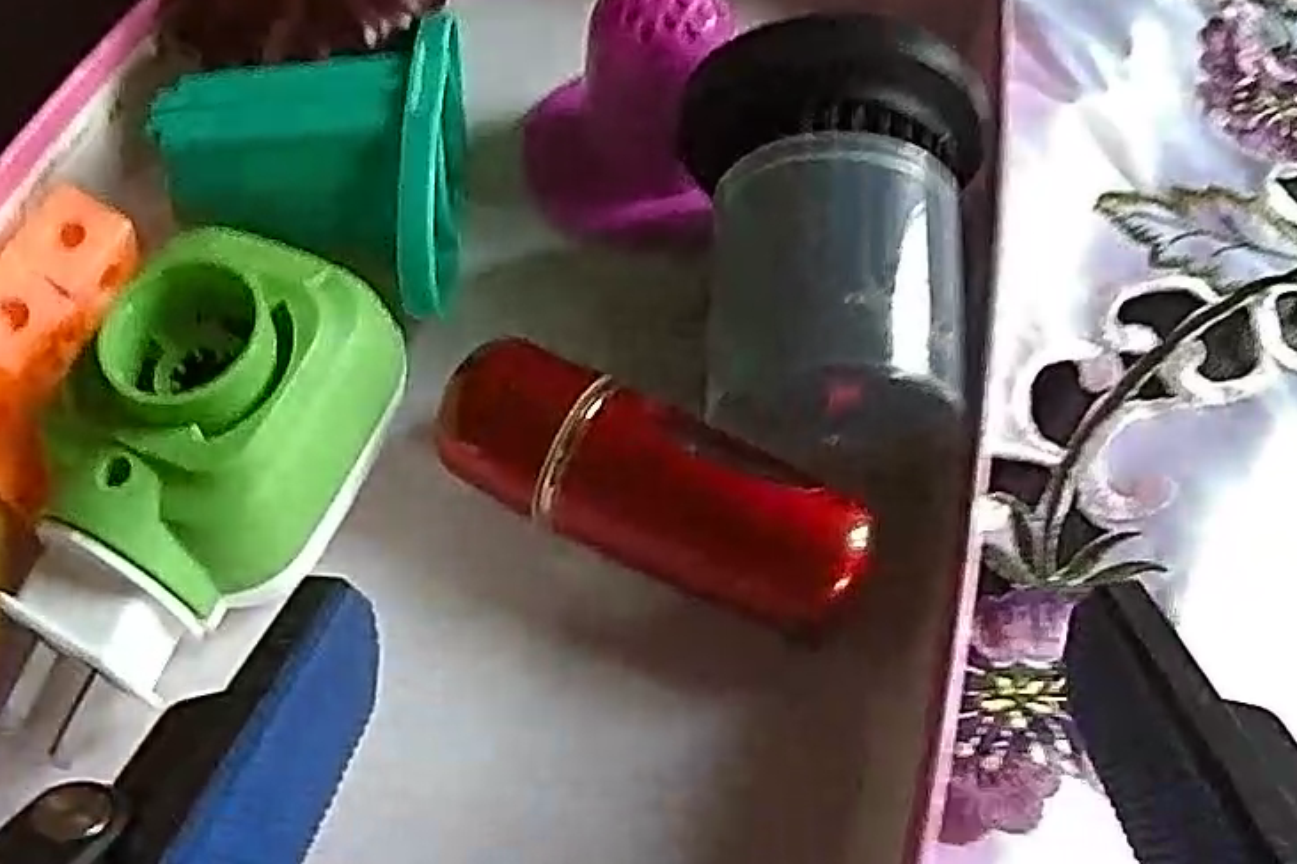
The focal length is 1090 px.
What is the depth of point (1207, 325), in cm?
22.5
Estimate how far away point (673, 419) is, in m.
0.165
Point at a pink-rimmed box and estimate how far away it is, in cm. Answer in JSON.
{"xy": [958, 298], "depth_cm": 17.3}
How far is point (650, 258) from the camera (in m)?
0.217
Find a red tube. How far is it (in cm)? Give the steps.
Location: (657, 485)
Opposite edges: (448, 388), (858, 588)
Apparent span = √((858 - 448)² + (588 - 388)²) = 456 px
Real span ≈ 6.9 cm
Distance from the camera = focal length × real span / apparent span = 1090 × 6.9 / 456 = 16.5 cm
